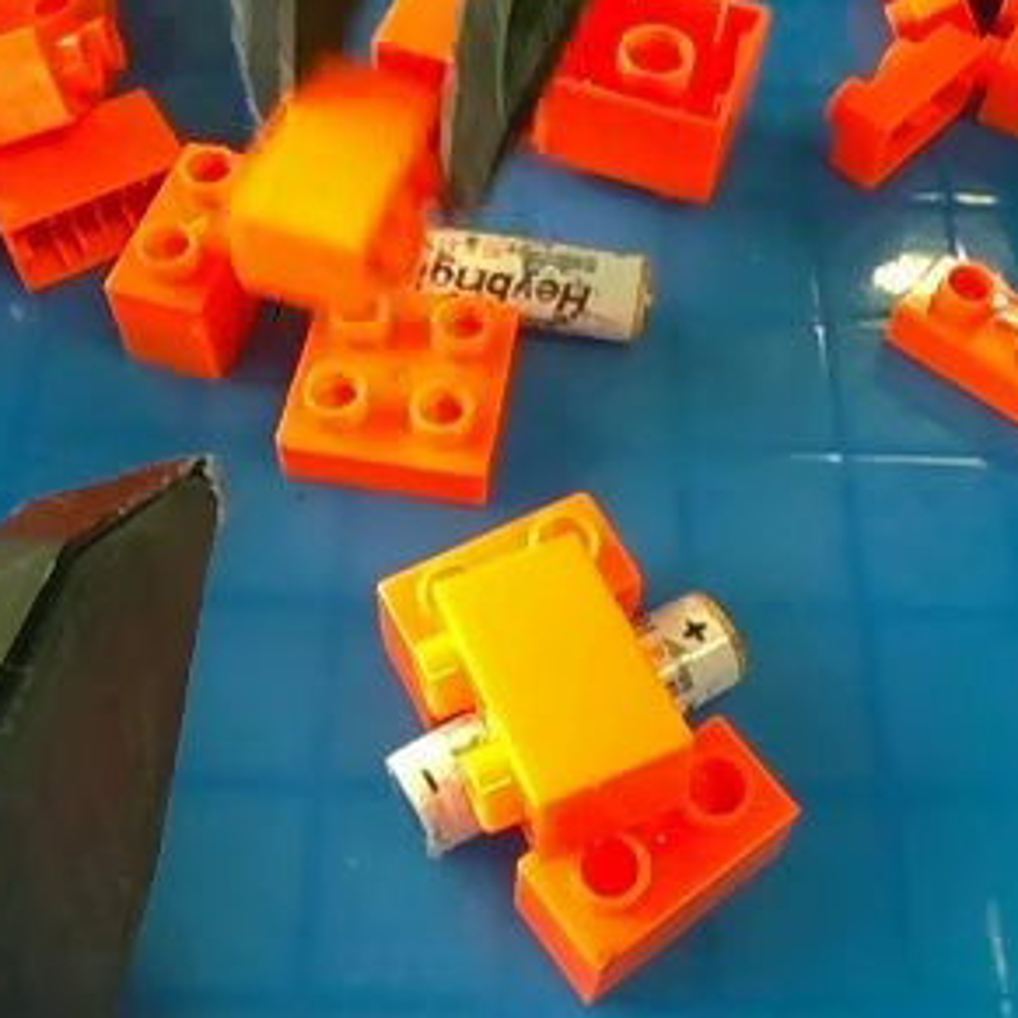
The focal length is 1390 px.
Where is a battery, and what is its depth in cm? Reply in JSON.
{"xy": [540, 288], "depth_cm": 21.1}
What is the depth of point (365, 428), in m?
0.197
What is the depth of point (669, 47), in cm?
23.1
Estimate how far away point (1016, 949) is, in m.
0.173
